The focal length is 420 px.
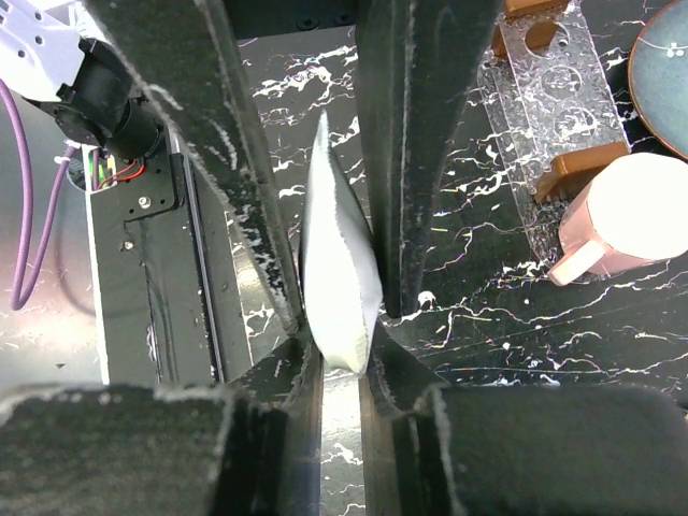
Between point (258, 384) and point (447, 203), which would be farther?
point (447, 203)

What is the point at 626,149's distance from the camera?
1.157 feet

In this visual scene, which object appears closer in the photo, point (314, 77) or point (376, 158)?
point (376, 158)

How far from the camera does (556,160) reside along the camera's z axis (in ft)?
1.20

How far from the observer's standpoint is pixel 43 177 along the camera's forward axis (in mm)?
532

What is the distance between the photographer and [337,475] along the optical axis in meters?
0.41

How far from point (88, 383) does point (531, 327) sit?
479mm

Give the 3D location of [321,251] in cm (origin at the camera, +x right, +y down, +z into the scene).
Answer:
(-0.5, -0.2, 7.7)

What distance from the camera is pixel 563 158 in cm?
36.0

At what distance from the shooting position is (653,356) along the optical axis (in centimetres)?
39.1

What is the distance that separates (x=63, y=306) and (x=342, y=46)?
17.89 inches

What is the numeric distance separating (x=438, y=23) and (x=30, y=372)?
0.59m

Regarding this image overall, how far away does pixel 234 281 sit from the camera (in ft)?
1.54

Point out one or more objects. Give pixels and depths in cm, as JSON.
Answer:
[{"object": "tube", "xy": [342, 274], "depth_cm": 7.5}, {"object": "pink mug", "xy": [634, 215], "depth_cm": 30.8}]

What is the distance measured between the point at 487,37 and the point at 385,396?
0.06 m

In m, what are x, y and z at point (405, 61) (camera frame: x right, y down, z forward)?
(0.009, -0.031, 0.064)

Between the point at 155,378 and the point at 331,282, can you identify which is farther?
the point at 155,378

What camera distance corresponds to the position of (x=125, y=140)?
466mm
